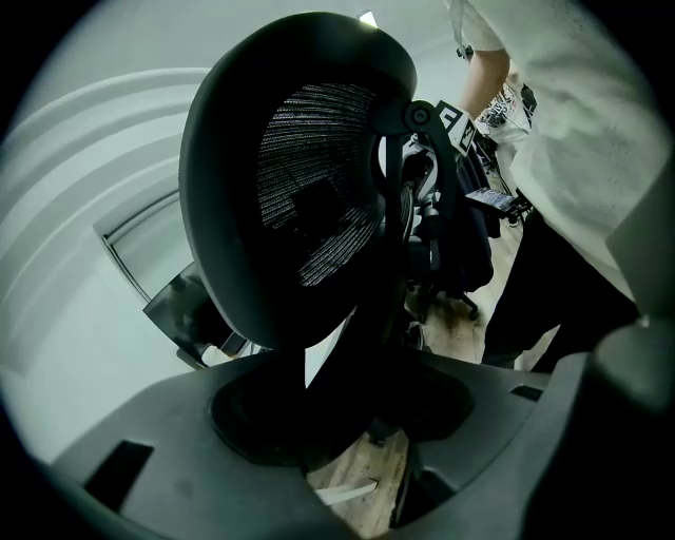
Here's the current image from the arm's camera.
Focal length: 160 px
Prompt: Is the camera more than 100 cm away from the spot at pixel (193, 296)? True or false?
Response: False

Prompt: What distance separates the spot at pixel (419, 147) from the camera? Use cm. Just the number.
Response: 24.4

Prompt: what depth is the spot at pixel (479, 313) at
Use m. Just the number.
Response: 0.845

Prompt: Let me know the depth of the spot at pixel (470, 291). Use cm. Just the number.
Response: 68.2

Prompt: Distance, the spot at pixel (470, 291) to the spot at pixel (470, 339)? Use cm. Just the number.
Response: 35.5

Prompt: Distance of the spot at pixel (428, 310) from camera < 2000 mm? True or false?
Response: True

